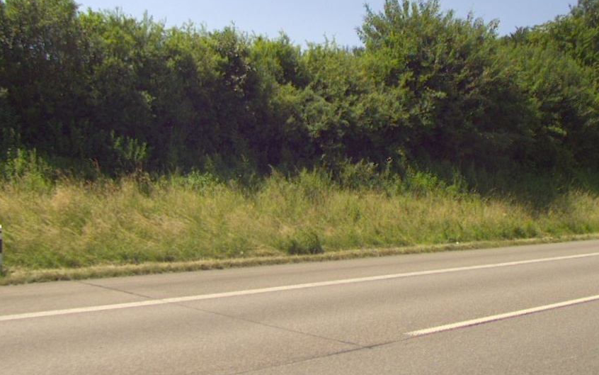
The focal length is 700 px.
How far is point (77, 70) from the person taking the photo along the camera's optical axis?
22.8 metres

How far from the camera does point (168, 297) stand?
10304mm

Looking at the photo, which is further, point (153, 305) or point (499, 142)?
point (499, 142)

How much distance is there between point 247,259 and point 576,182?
96.7 feet

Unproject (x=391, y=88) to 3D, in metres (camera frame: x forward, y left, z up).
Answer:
(32.24, -4.12, 4.29)

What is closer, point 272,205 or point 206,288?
point 206,288

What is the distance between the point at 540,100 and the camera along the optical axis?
39.1m

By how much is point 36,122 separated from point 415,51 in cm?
1922

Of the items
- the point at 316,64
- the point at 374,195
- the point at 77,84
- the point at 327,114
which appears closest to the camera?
the point at 77,84

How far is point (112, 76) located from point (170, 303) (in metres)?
13.3

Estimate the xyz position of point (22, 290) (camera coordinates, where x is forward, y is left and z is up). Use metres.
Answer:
(10.94, 4.41, -1.58)

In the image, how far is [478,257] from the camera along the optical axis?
17799mm

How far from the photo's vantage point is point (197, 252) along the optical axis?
17.4m

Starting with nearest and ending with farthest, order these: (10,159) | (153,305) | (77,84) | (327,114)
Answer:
(153,305)
(10,159)
(77,84)
(327,114)

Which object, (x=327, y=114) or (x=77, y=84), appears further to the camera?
(x=327, y=114)

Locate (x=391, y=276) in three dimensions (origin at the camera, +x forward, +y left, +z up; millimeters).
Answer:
(13358, -1726, -1624)

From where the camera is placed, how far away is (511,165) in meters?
38.6

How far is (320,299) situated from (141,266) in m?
5.03

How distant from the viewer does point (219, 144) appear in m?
24.8

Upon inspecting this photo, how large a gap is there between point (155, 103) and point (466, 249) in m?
10.9

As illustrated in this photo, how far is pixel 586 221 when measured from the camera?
3261 centimetres

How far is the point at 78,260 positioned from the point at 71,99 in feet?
24.9

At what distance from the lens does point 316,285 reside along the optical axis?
39.0 feet
